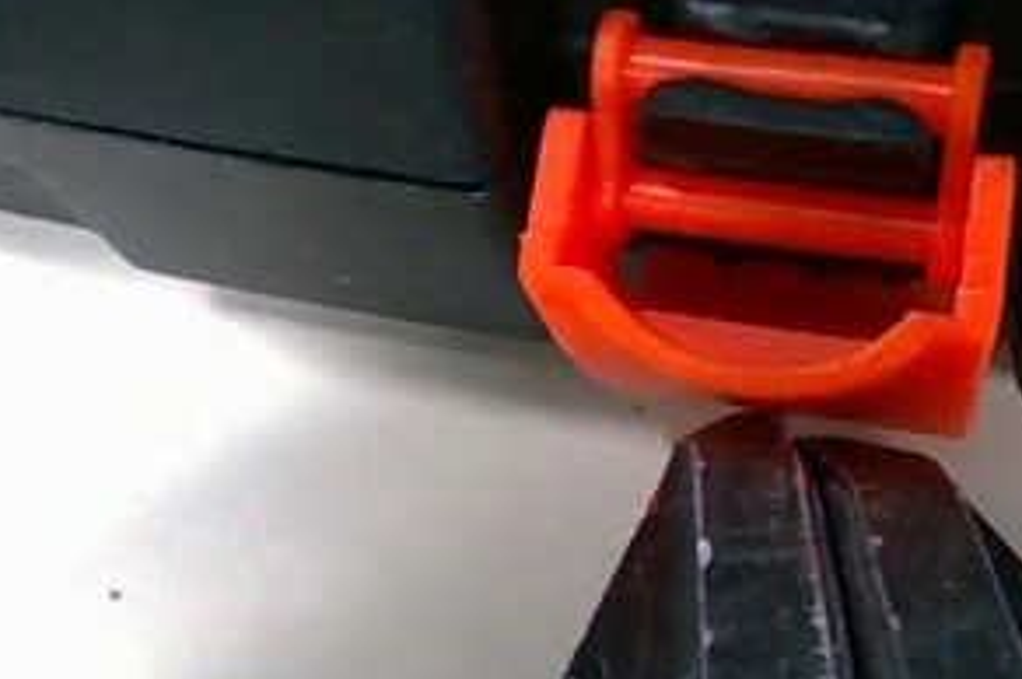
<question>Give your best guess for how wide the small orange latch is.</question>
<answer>2.7 cm.</answer>
